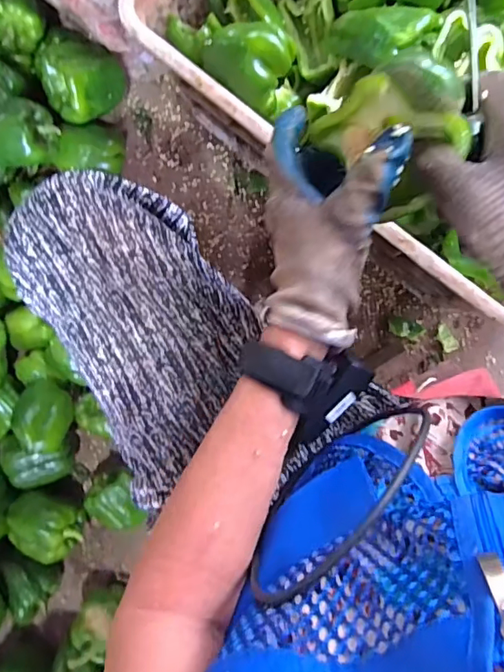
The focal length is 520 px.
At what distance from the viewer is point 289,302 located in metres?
0.318

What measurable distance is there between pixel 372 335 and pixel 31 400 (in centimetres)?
49.7

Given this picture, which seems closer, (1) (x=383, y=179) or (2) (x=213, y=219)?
(1) (x=383, y=179)

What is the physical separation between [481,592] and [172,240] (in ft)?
1.125

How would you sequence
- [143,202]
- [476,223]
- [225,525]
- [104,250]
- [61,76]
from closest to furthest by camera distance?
[476,223] < [225,525] < [104,250] < [143,202] < [61,76]

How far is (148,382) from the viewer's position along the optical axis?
1.286 feet

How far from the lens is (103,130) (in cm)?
75.0

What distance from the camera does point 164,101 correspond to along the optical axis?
769 millimetres

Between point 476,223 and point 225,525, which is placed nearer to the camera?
point 476,223

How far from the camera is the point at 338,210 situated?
30.4 cm

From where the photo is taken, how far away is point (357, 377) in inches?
14.54

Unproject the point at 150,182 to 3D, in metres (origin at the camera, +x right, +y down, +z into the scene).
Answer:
(-0.158, -0.243, 0.786)

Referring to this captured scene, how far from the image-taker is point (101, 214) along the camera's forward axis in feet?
1.343

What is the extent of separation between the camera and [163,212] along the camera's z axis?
0.464 m

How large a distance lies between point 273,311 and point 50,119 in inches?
22.05

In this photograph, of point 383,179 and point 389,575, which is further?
point 383,179

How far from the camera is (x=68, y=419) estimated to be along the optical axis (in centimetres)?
74.3

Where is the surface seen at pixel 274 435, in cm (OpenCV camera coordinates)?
(1.4, 6.0, 33.0)

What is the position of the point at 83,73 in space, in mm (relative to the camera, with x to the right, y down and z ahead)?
(-232, -363, 676)

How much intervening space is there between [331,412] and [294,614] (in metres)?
0.153

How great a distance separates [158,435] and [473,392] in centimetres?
26.1

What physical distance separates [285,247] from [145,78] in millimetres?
586

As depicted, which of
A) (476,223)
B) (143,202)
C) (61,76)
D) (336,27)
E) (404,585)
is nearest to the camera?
(404,585)
